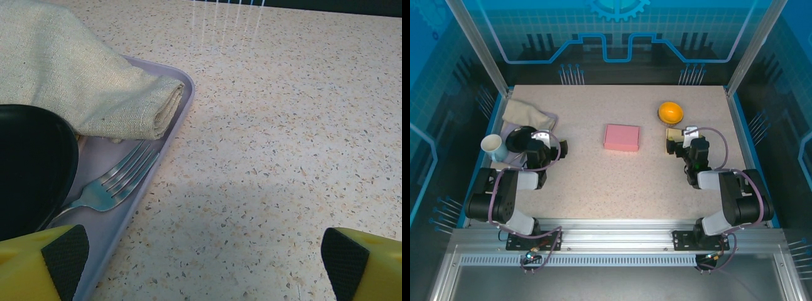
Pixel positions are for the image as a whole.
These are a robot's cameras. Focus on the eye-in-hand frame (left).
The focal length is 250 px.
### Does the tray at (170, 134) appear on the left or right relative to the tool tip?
I'm going with left.

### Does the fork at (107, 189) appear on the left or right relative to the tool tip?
I'm going with left.

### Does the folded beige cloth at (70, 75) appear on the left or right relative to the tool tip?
I'm going with left.

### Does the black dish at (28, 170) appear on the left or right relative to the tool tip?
I'm going with left.

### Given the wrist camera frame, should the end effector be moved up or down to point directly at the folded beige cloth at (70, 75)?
Up, as the camera sees it.

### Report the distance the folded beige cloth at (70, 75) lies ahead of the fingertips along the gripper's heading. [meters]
Looks like 0.130 m.

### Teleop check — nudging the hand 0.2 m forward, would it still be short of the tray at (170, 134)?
No

